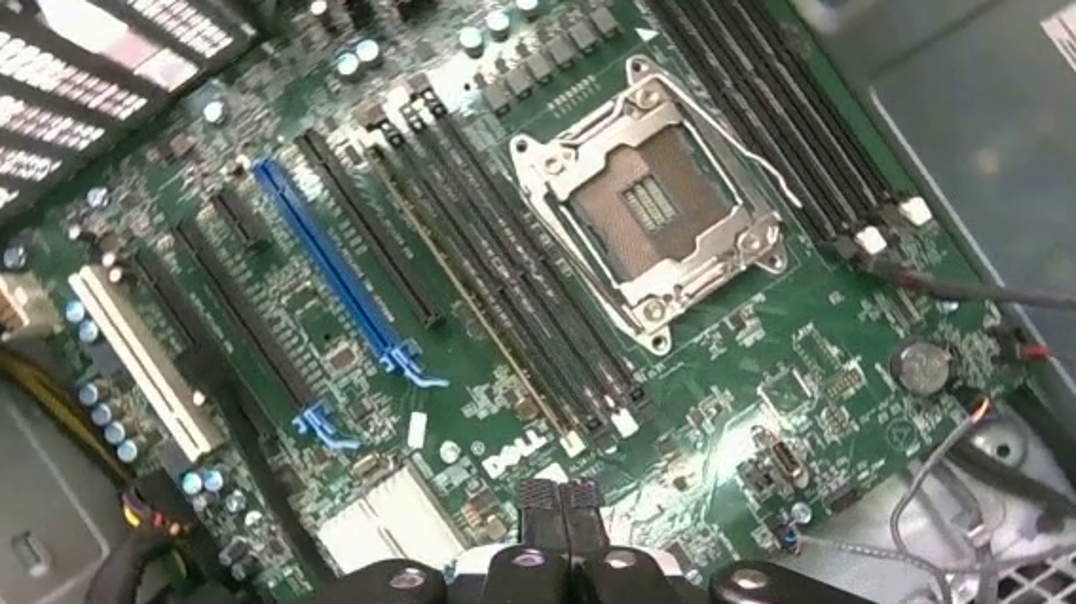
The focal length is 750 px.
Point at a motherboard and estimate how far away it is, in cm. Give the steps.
Position in the image: (539, 188)
Endpoints: (189, 501), (829, 68)
Size in the image = √((829 − 189)² + (501 − 68)²) = 773 px
Actual size ≈ 31.0 cm
Distance = focal length × actual size / size in the image = 750 × 31.0 / 773 = 30.1 cm
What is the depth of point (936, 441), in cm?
29.5
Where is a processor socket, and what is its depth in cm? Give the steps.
Position in the image: (653, 204)
Endpoints: (597, 111), (720, 286)
Size in the image = √((720 − 597)² + (286 − 111)²) = 214 px
Actual size ≈ 8.4 cm
Distance = focal length × actual size / size in the image = 750 × 8.4 / 214 = 29.4 cm
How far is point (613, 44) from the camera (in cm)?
29.8
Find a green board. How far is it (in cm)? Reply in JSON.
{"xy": [788, 352], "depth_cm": 29.7}
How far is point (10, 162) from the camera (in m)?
0.267
